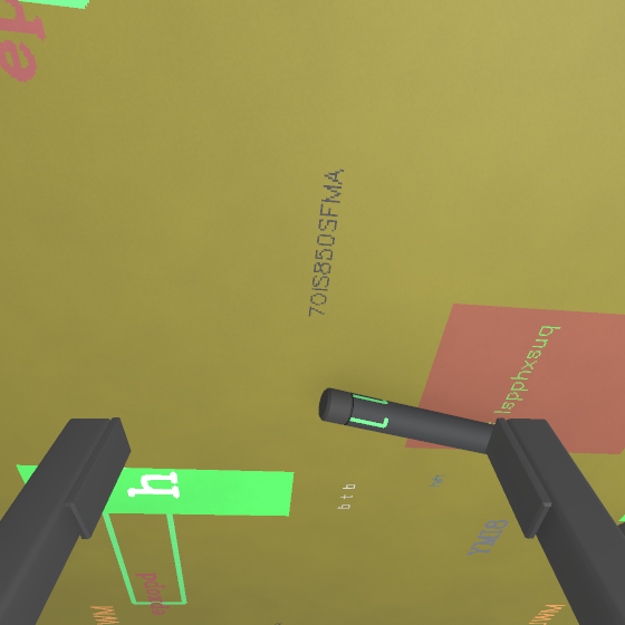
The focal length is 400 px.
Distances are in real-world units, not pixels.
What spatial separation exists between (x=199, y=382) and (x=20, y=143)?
9.1 cm

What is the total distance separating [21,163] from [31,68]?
2.4 cm

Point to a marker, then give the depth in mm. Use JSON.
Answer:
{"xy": [403, 421], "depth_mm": 152}

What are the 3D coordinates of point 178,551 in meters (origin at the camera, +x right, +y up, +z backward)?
(-0.073, -0.131, -0.218)

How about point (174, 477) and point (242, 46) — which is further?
point (174, 477)

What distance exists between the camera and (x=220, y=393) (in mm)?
155

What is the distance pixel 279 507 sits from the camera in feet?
0.652

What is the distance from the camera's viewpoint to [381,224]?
0.120 meters

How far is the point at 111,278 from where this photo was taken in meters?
0.127

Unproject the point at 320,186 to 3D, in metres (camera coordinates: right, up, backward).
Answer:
(0.002, 0.036, -0.114)

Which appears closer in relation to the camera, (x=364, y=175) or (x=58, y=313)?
(x=364, y=175)

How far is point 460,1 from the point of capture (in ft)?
0.301

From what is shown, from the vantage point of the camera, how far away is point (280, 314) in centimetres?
13.6

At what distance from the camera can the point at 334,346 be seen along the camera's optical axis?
145 millimetres

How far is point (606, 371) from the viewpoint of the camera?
0.157 m

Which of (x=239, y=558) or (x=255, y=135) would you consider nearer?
(x=255, y=135)

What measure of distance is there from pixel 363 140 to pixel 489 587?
0.943 feet

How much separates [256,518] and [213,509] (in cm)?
2.2
